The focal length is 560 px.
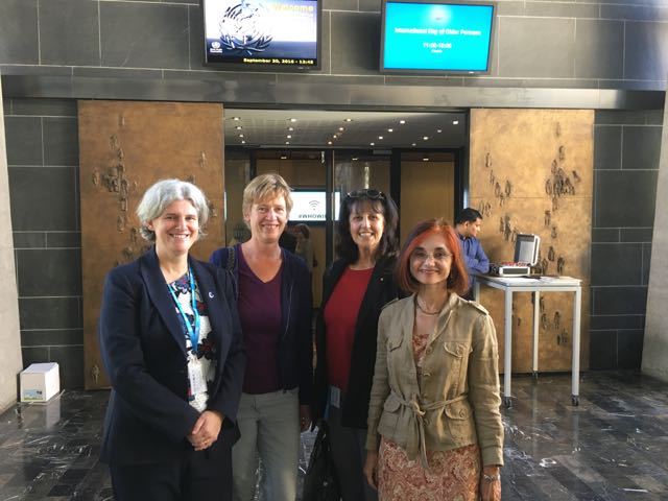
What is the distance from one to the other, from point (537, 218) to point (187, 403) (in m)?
4.98

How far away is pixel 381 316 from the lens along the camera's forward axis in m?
2.07

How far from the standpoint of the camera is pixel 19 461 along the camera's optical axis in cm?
375

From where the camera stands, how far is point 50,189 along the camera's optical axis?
17.7 ft

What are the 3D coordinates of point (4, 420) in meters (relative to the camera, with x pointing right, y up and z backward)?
(-2.66, -1.37, -4.57)

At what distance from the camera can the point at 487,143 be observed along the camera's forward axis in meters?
5.84

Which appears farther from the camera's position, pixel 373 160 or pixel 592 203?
pixel 373 160

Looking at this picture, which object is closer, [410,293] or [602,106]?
[410,293]

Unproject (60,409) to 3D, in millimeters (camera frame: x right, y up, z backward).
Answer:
(-2364, -1373, -4875)

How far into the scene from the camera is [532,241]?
5426mm

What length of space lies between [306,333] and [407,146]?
7961mm

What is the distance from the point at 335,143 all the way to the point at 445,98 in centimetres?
371

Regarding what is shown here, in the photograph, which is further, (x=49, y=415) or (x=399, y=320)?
(x=49, y=415)

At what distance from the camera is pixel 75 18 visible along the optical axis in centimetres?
527

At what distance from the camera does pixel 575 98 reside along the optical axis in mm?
5871

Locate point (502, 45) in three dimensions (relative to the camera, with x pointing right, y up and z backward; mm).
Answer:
(1735, 2111, -5816)

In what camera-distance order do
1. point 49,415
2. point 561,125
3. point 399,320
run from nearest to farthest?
point 399,320
point 49,415
point 561,125

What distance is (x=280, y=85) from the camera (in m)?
5.53

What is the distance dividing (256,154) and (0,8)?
15.9ft

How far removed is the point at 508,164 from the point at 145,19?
3.87 meters

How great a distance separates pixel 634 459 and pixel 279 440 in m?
2.79

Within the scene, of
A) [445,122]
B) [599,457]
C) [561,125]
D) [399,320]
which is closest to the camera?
[399,320]

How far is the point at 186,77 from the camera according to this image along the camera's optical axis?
17.9ft
